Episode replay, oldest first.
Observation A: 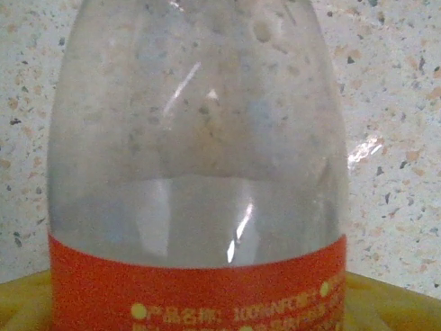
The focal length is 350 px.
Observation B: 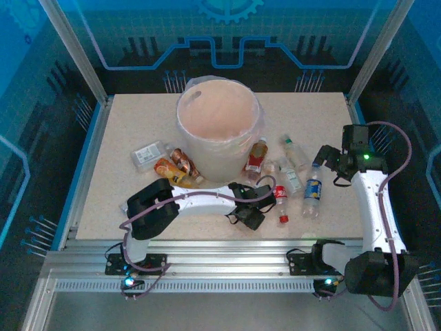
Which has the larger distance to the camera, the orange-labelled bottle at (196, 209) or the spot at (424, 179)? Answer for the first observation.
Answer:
The spot at (424, 179)
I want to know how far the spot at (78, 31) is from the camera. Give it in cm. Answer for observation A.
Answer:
~8.9 centimeters
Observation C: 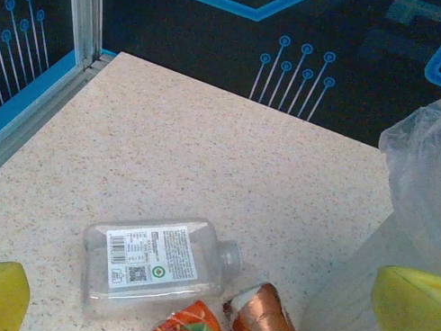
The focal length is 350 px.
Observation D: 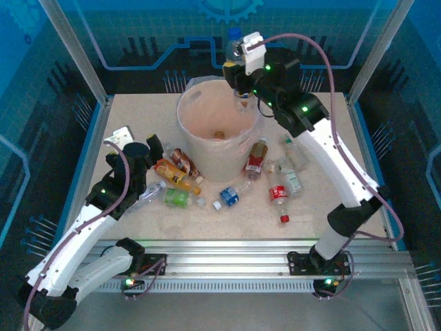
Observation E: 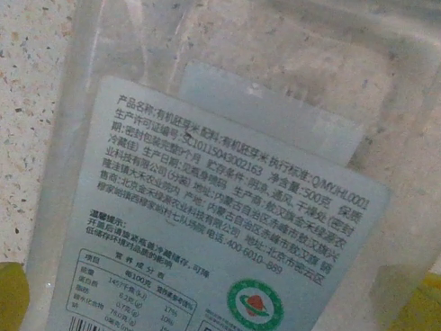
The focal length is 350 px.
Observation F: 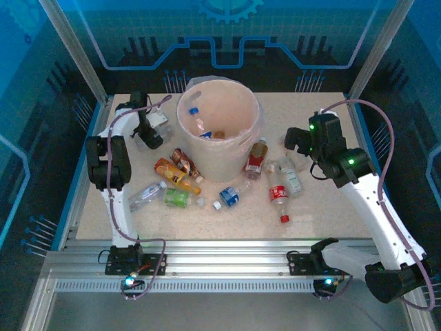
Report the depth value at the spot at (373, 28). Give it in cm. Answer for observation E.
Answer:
~10.3 centimeters
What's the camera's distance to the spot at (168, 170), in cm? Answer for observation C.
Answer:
~48.6 centimeters
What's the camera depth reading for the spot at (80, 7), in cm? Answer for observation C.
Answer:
~57.3 centimeters
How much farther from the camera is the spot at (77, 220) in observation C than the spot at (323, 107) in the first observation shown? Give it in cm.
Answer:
30.5 centimeters
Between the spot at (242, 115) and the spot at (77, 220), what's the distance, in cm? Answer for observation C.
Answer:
~32.6 centimeters
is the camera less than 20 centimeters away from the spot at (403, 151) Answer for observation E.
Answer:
Yes
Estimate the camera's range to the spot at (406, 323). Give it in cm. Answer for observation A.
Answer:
~7.4 centimeters
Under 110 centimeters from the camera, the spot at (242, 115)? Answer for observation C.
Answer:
Yes
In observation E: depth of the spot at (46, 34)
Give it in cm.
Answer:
~12.7 centimeters
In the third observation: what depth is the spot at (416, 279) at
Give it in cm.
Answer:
~8.3 centimeters
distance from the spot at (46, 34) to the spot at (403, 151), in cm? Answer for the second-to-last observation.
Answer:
~13.2 centimeters
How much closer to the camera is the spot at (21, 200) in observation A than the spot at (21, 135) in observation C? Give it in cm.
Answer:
38.2 centimeters
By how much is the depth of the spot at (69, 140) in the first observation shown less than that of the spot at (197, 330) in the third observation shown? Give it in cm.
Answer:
21.6 centimeters
